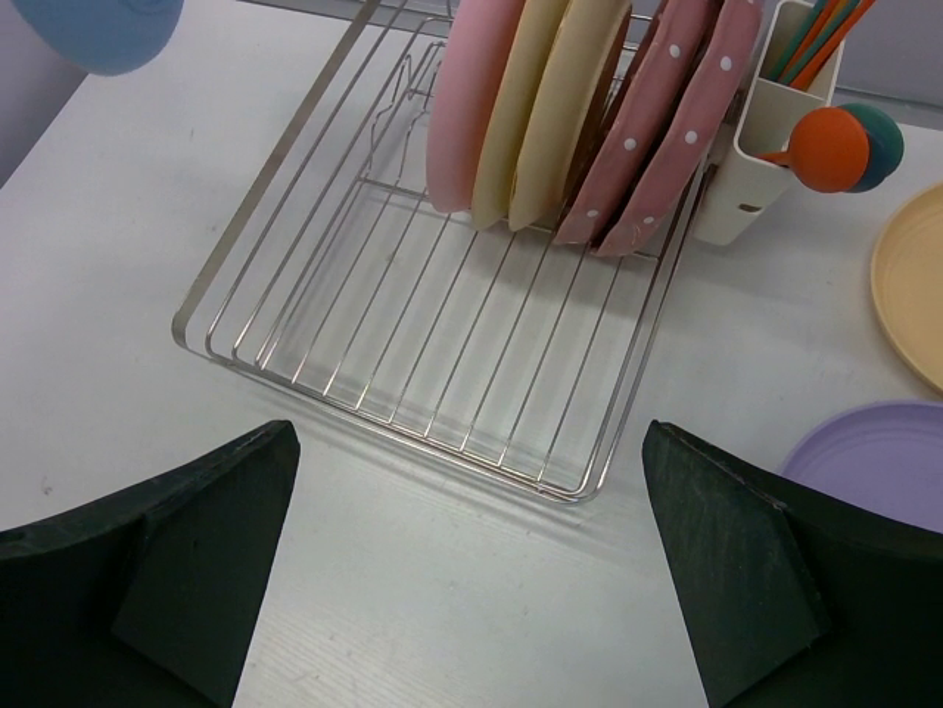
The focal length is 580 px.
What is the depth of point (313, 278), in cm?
52.0
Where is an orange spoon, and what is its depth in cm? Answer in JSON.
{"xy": [827, 154], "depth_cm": 27.1}
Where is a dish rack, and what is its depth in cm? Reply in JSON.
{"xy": [486, 350], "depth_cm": 46.4}
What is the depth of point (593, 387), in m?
0.438
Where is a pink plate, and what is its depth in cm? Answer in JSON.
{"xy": [486, 22], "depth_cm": 32.6}
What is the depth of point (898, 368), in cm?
40.7
